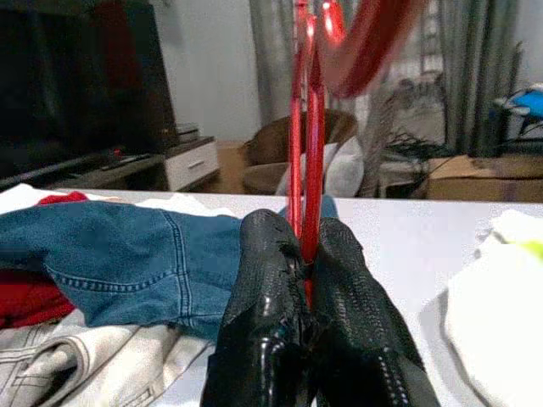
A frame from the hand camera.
Does the point at (502, 225) or the point at (172, 253) sit farther from the camera?
a) the point at (502, 225)
b) the point at (172, 253)
=> a
Tell me how far into the scene the point at (311, 331) sits, measured from the camera.
a) 2.5 in
b) 5.1 in
=> a
How far back from the lens is the point at (164, 345)?
a) 1.3 in
b) 5.7 in
c) 2.7 in
d) 11.8 in
=> d
How far is the point at (462, 333) from where the picture was taken?
a) 21.0 in
b) 3.0 in
c) 5.7 in
d) 11.0 in
=> d
i need the depth for the point at (159, 274)
a) 13.1 in
b) 21.8 in
=> a
How far back from the lens is the point at (189, 243)?
a) 24.0 in
b) 39.1 in
c) 14.8 in
=> c
